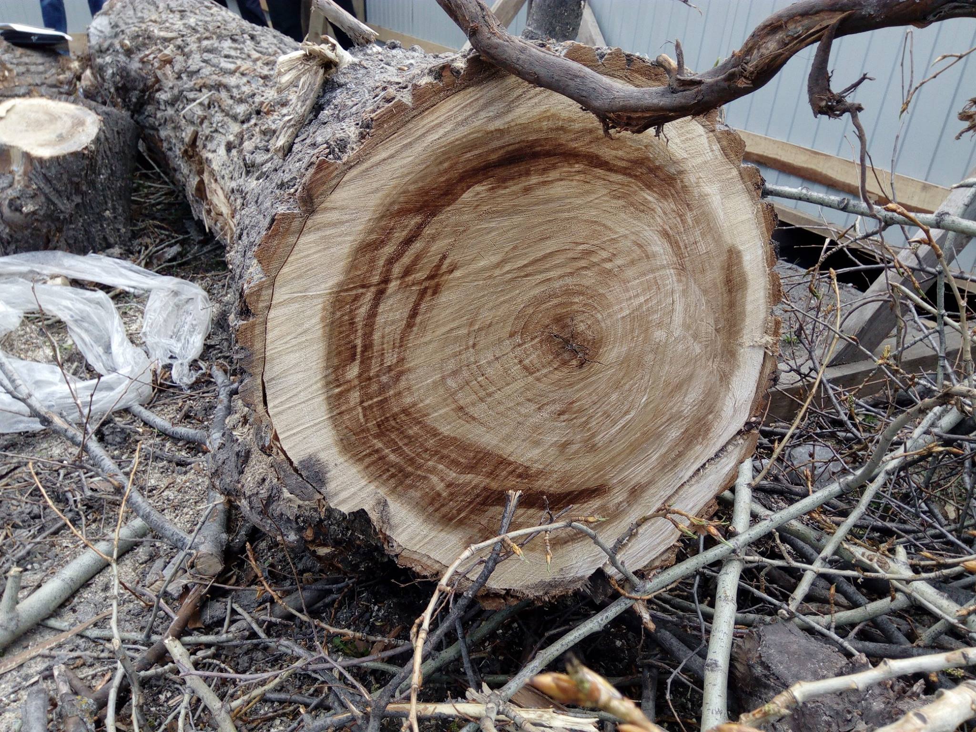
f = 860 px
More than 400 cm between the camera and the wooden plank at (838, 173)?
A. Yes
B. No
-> B
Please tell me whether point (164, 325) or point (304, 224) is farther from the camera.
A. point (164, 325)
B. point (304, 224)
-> A
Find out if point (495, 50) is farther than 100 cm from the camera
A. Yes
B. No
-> B
